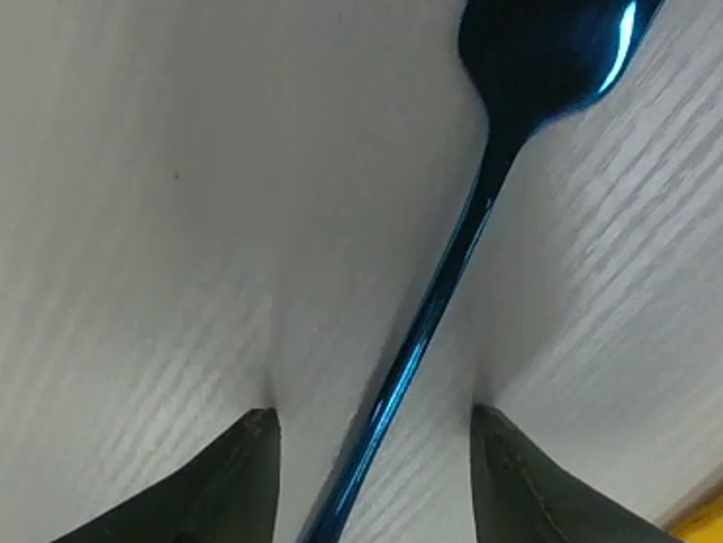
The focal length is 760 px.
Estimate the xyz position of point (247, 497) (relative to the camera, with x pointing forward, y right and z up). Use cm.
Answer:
(11.1, -1.7, -3.4)

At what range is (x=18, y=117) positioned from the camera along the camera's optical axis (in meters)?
0.120

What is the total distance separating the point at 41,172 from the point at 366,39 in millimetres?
57

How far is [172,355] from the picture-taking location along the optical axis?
0.473 ft

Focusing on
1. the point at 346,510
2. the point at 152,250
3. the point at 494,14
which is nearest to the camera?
the point at 494,14

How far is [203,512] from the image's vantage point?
0.296ft

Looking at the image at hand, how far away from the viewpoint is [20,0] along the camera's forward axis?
0.361 ft

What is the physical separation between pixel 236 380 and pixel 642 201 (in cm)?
8.0

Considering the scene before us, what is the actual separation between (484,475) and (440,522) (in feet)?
0.152

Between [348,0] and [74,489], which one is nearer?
[348,0]

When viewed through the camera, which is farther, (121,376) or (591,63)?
(121,376)

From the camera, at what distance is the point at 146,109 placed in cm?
11.7

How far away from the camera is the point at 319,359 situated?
0.463ft

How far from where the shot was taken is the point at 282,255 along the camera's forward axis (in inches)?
5.09

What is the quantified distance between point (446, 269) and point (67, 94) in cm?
6.5

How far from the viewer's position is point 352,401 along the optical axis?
146 millimetres

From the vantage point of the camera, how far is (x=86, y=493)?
0.558ft

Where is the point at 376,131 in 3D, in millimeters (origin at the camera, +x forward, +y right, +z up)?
(116, 2, 21)

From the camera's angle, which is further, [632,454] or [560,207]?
[632,454]

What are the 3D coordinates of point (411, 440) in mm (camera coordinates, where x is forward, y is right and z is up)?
(151, 10, -34)

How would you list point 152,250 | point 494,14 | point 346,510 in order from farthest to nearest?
point 346,510, point 152,250, point 494,14

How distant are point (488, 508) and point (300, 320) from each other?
0.046 metres
